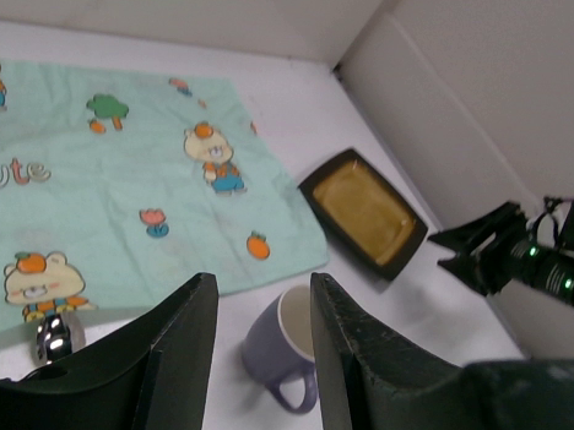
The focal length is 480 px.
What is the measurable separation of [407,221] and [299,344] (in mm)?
381

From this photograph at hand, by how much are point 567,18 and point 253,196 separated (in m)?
0.55

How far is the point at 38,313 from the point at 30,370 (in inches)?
1.95

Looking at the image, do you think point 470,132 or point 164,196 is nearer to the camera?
point 164,196

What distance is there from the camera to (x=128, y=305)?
47.4 cm

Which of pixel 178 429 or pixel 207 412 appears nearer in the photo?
pixel 178 429

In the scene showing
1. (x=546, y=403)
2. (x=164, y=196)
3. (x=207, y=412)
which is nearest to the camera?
(x=546, y=403)

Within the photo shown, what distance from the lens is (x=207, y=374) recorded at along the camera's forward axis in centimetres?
13.3

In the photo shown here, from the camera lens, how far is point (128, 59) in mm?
691

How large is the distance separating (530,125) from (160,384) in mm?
847

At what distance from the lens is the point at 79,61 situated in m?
0.64

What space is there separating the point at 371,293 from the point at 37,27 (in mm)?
577

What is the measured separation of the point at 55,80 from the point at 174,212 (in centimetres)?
22.7

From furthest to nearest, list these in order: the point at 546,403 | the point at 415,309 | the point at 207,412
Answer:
the point at 415,309
the point at 207,412
the point at 546,403

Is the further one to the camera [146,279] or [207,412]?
[146,279]

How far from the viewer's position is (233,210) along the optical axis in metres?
0.63

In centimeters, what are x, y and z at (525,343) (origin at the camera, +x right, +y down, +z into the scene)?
(42.0, 22.7, 84.0)

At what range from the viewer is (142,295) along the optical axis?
489 mm

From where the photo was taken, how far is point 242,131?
28.65 inches

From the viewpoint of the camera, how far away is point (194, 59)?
778 mm

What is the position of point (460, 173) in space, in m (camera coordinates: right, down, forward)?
(0.320, -0.077, 0.891)

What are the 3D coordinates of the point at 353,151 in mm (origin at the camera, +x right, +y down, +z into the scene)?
(113, -108, 820)

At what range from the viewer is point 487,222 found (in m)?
0.64
